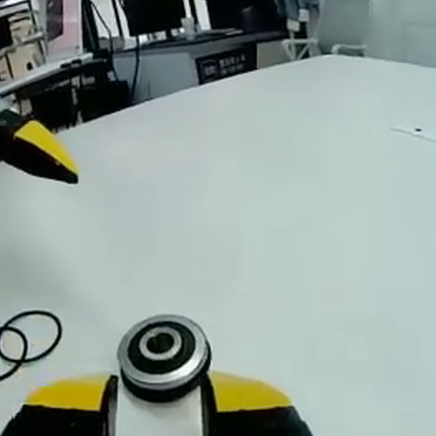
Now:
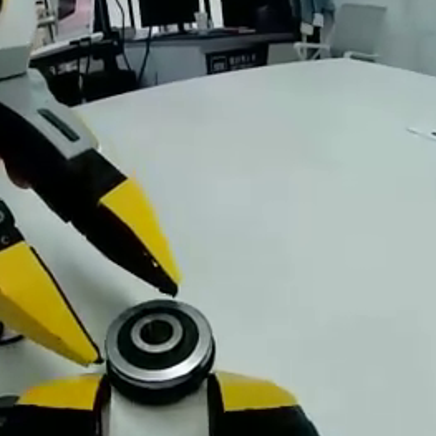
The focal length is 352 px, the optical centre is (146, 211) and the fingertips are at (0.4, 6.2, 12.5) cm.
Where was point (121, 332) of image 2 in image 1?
[131, 344]
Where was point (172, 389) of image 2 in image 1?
[173, 390]
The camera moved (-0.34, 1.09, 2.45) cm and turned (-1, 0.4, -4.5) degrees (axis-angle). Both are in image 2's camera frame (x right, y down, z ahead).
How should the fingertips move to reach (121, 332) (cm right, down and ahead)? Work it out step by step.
Same point in image 1: (131, 344)
Lens distortion: small
With the camera's turn undone = (131, 344) rotated by (1, -0.4, 4.5) degrees = (119, 335)
Parallax in y = 335 - 332 = 3 px, too small to triangulate
Depth ≈ 13.3 cm
Right of the camera ≈ -1.0 cm
Down from the camera ≈ 4.8 cm
Offset = (right, down, depth) - fingertips = (-1.0, 4.8, 13.3) - (0.4, 6.2, 12.5) = (-1.4, -1.4, 0.8) cm
Is that point where the fingertips would close? maybe
